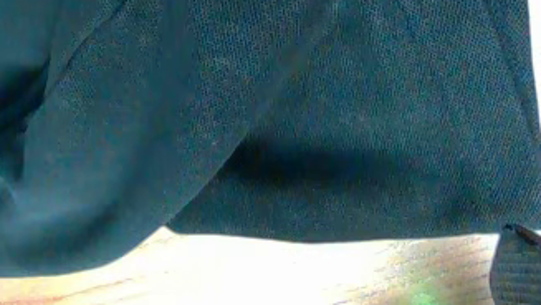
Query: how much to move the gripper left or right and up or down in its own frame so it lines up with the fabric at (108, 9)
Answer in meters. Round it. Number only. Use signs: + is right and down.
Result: -0.03, -0.03
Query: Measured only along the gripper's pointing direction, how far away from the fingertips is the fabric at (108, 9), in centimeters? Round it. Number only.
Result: 7
